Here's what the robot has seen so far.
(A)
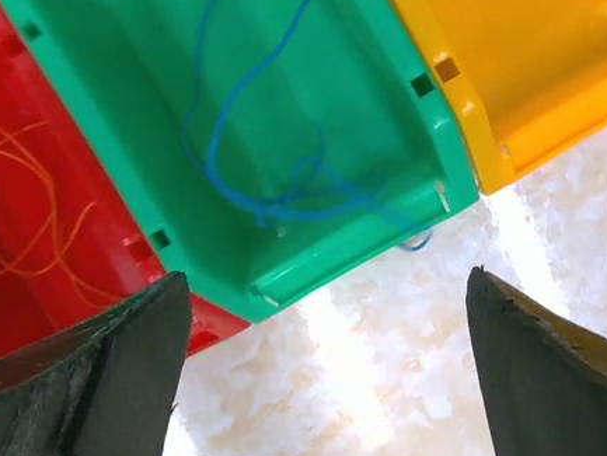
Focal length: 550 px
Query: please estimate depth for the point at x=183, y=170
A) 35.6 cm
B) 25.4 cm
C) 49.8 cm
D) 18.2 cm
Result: B
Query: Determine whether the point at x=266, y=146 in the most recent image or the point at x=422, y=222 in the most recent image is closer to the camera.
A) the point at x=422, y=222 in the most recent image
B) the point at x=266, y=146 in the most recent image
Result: A
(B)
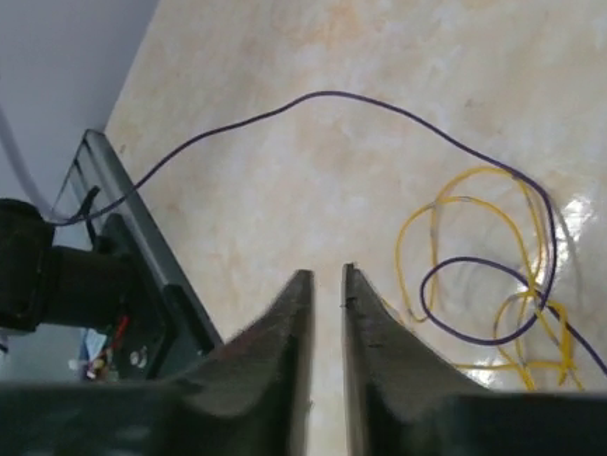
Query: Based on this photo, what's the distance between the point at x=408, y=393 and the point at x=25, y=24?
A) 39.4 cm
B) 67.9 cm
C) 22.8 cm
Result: B
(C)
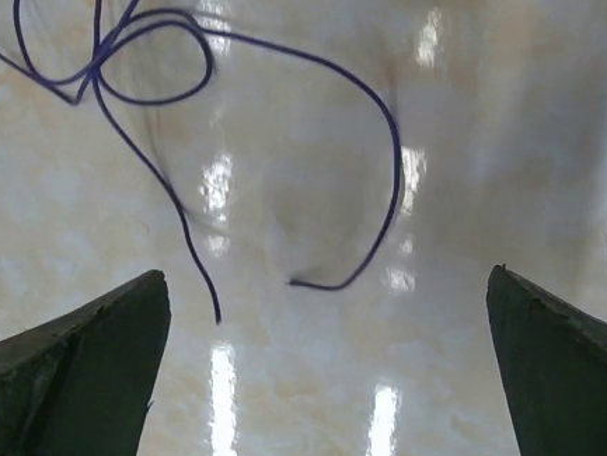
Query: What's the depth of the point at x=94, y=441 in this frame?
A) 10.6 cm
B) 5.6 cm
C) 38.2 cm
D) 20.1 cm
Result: A
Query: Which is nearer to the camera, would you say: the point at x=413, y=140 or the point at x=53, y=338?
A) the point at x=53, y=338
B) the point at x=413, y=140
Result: A
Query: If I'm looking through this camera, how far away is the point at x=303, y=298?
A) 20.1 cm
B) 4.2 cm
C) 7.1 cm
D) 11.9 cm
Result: A
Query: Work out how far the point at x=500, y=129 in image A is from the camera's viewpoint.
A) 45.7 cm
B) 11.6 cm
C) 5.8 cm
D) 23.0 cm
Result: D
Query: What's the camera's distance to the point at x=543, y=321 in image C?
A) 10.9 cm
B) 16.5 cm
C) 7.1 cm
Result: A
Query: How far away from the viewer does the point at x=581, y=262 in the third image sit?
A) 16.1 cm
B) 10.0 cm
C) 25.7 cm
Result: A
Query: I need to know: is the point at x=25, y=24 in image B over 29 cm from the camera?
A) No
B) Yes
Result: B
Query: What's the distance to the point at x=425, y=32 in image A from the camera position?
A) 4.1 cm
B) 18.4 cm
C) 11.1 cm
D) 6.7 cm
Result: B
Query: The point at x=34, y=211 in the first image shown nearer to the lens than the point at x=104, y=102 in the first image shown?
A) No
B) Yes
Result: A
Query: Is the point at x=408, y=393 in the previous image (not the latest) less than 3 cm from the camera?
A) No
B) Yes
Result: A
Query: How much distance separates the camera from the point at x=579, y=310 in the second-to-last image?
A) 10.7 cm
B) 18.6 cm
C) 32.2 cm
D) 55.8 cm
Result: B
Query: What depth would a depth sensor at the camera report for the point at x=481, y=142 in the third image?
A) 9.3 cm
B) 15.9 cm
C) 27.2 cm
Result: B
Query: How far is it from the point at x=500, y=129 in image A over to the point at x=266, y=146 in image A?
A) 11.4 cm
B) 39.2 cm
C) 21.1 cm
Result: A
